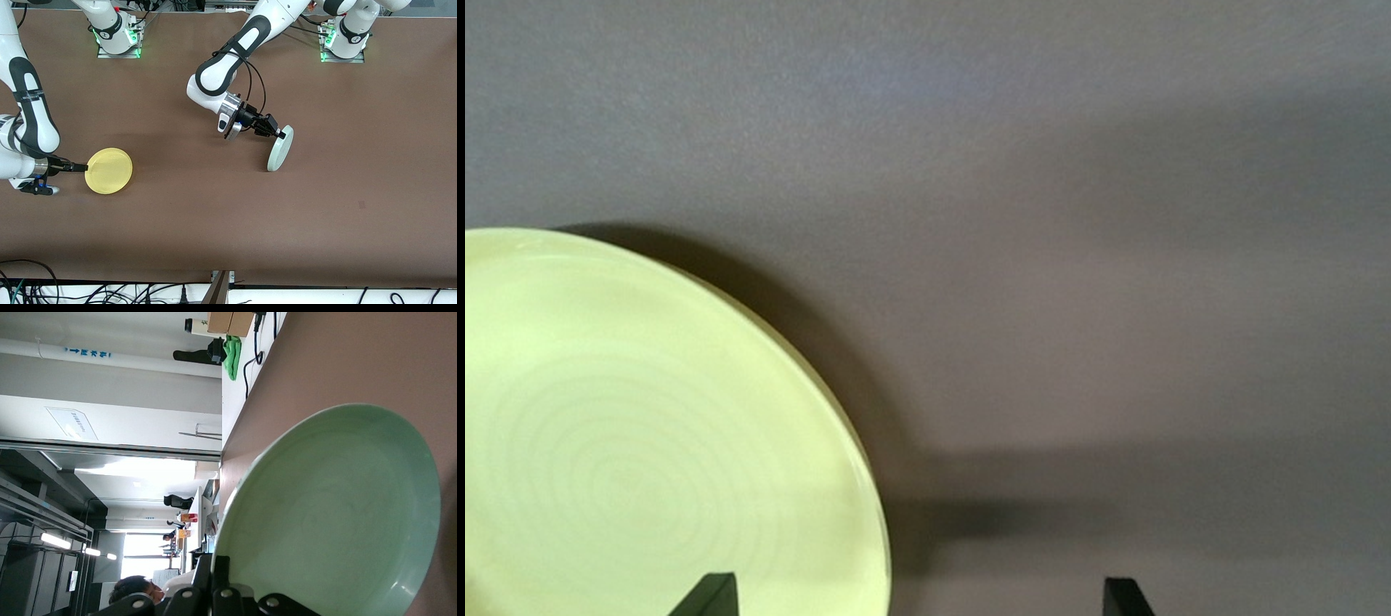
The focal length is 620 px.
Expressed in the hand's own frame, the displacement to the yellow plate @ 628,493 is 9.9cm to the left, 1.5cm up and 3.8cm forward.
